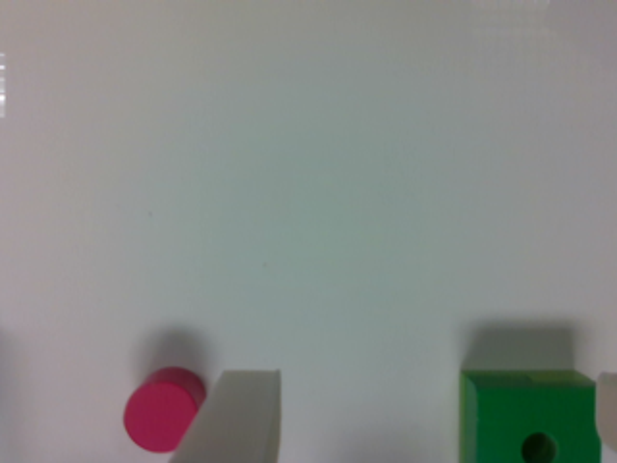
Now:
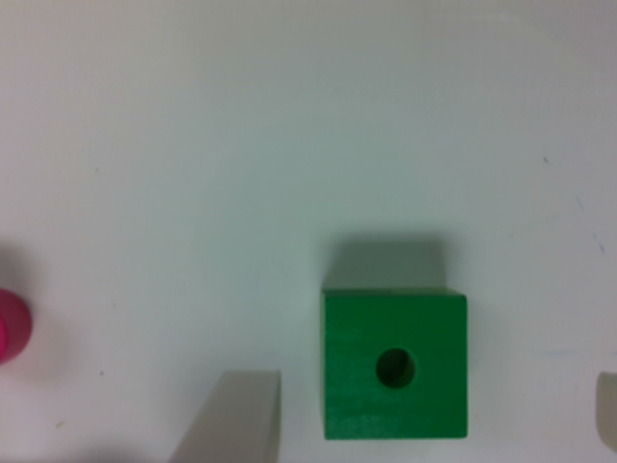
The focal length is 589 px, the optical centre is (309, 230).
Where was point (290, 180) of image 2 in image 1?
[432, 272]
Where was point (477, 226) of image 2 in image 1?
[602, 314]
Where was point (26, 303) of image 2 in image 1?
[201, 380]
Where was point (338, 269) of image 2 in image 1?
[475, 352]
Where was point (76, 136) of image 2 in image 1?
[245, 233]
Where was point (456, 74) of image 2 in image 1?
[584, 177]
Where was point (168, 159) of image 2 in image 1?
[325, 253]
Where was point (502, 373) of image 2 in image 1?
out of view
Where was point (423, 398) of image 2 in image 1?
out of view
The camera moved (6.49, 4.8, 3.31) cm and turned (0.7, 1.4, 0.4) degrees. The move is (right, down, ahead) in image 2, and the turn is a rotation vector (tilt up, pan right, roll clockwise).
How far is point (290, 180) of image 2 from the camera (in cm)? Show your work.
Match in image 1: (432, 272)
Lens distortion: small
Corrected for the turn = (432, 272) rotated by (-0.7, -1.4, -0.4) degrees = (417, 278)
Parallax in x = 417 − 290 = 127 px
Pixels from centre = 417 − 309 = 108 px
Depth = (focal length × move right − pixels from centre × move ahead) / parallax = (589 × 6.49 − 108 × 3.31) / 127 = (3822.61 − 357.48) / 127 = 3465.13 / 127 = 27.3 cm
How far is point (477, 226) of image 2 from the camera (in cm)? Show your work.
Match in image 1: (602, 314)
Lens distortion: small
Corrected for the turn = (602, 314) rotated by (-0.7, -1.4, -0.4) degrees = (585, 318)
Parallax in x = 585 − 477 = 108 px
Pixels from centre = 585 − 309 = 276 px
Depth = (focal length × move right − pixels from centre × move ahead) / parallax = (589 × 6.49 − 276 × 3.31) / 108 = (3822.61 − 913.56) / 108 = 2909.05 / 108 = 26.9 cm
